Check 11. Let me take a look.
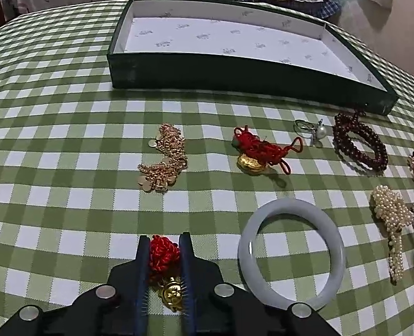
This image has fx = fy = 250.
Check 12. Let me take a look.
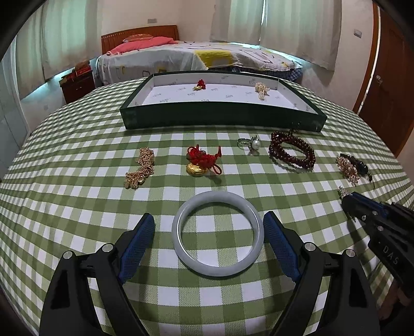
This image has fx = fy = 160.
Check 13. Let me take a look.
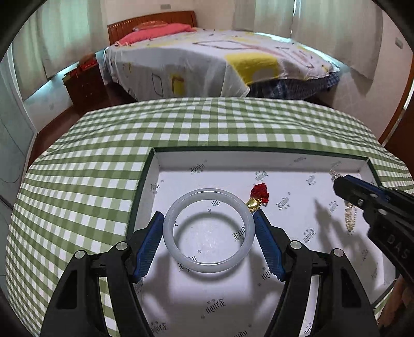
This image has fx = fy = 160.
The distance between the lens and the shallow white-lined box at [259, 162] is 18 cm.
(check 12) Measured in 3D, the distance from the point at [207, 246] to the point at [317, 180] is 14 cm.
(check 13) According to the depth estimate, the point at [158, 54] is 48 cm from the camera.
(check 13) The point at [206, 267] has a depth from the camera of 9 cm.
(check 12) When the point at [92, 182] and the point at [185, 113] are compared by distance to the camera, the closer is the point at [92, 182].
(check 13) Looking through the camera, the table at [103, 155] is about 21 cm away.
